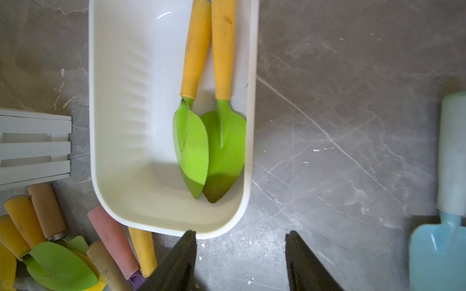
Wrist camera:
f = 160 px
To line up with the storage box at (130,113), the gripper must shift left.
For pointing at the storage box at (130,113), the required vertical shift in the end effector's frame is up.
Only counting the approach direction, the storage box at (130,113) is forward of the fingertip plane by 12.6 centimetres.
